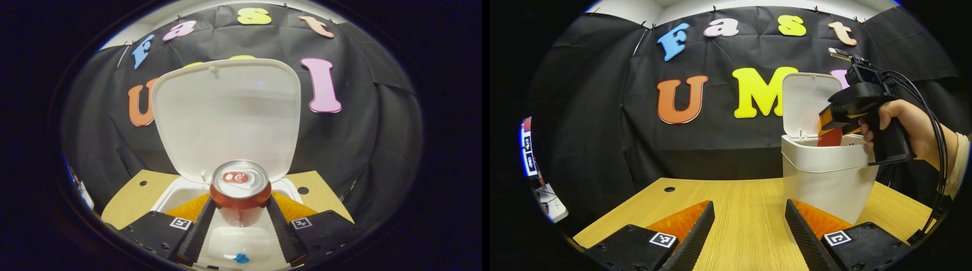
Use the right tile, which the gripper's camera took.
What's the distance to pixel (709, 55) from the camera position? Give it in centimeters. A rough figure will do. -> 72cm or so.
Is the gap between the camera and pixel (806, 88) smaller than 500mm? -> Yes
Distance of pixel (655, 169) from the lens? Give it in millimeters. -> Roughly 785mm from the viewpoint.
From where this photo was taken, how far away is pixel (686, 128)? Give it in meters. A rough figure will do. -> Roughly 0.74m.
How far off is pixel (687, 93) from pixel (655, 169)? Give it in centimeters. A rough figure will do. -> The distance is about 52cm.
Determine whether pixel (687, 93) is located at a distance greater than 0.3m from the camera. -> Yes
